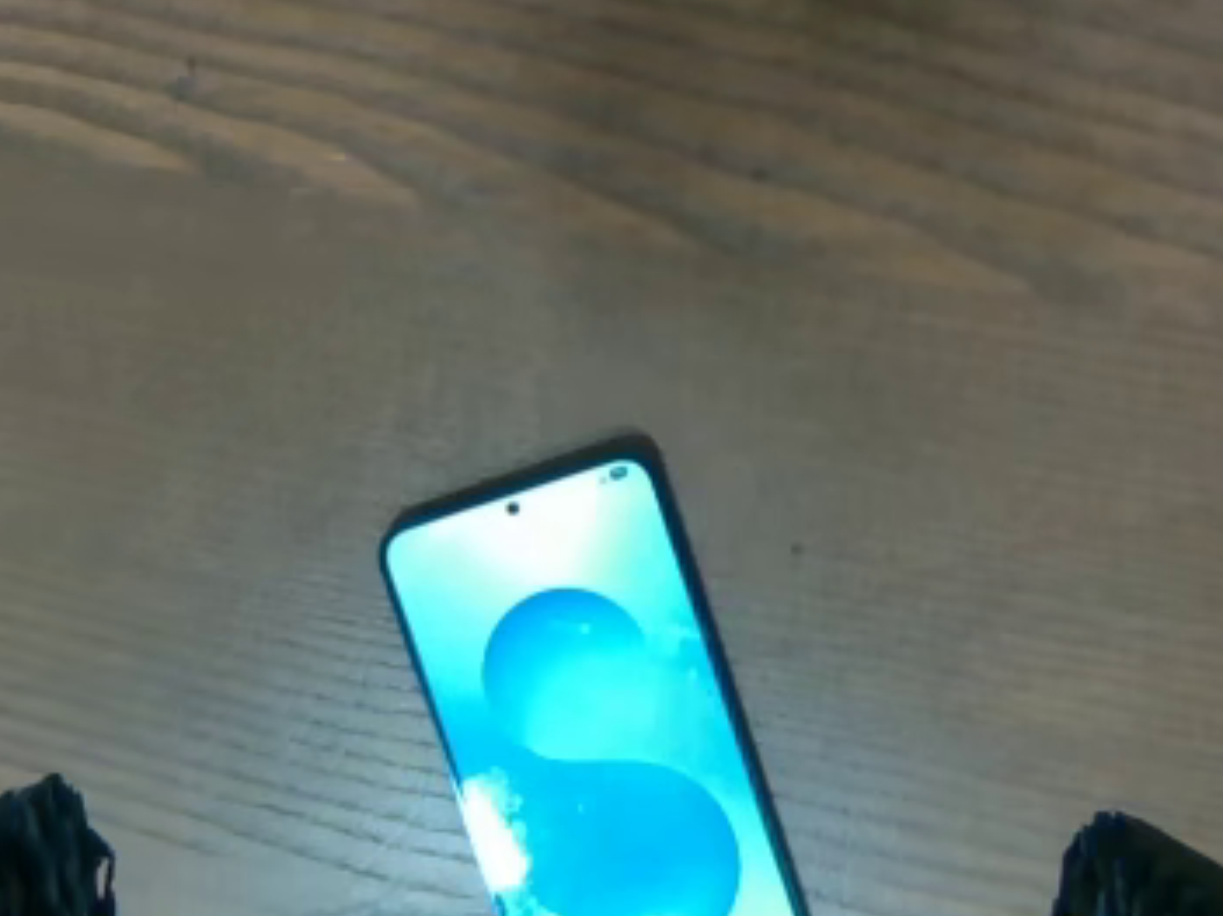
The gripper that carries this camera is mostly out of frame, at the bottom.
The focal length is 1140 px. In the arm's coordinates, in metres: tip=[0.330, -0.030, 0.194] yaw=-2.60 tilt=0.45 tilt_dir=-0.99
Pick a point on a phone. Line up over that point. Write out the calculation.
Phone: at (555, 621)
Where the gripper would land: (589, 606)
Error right in the picture ≈ -0.008 m
Error up in the picture ≈ -0.004 m
Picture right, in the arm's axes = (cos(yaw), sin(yaw)) = (cos(-2.60), sin(-2.60)) = (-0.857, -0.516)
Picture up, in the arm's axes = (-sin(yaw), cos(yaw)) = (0.516, -0.857)
Move = error right · picture right + error up · picture up = -0.008 · (-0.857, -0.516) + (-0.004) · (0.516, -0.857) = (0.005, 0.008) m
Goal = tip + move = (0.330, -0.030) + (0.005, 0.008) = (0.335, -0.022) m
Distance to move = √(0.005² + 0.008²) = 0.009 m
Lined up already (within 0.02 m)? 0.009 < 0.02, so yes
